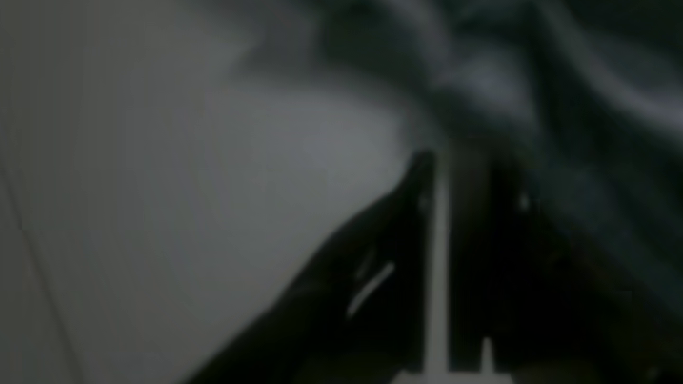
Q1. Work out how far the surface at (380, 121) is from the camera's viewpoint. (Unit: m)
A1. 0.155 m

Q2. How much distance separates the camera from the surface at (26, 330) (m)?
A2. 0.141 m

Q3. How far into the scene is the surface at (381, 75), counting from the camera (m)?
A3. 0.157 m

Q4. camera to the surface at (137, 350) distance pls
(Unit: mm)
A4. 143 mm

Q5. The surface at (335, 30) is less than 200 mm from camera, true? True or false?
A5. true

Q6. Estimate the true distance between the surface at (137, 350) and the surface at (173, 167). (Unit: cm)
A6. 4.8 cm

